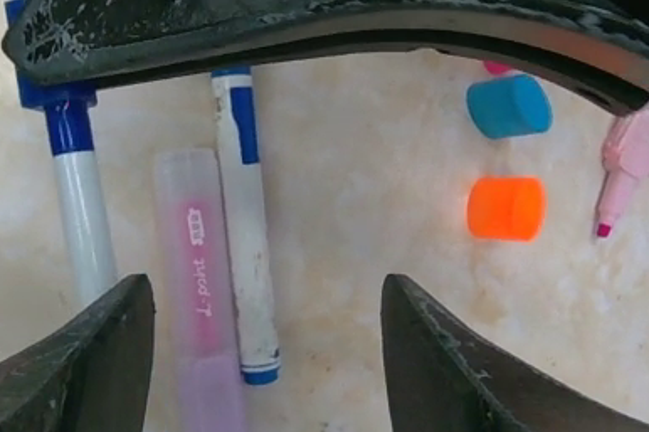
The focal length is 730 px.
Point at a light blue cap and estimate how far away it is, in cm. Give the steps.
Location: (510, 111)
Edge pixels: (470, 114), (548, 100)
Size in the image = sqrt((548 - 470)^2 + (114 - 100)^2) = 79 px
Physical size: about 3.3 cm
Depth = focal length * physical size / size in the image = 730 * 3.3 / 79 = 30.5 cm
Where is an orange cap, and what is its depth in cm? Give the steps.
Location: (506, 199)
Edge pixels: (468, 210), (543, 210)
Size in the image = 543 - 468 = 75 px
Physical size: about 3.2 cm
Depth = focal length * physical size / size in the image = 730 * 3.2 / 75 = 31.1 cm
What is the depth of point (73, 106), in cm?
14.8
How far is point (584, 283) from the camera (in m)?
0.34
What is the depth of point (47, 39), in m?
0.14
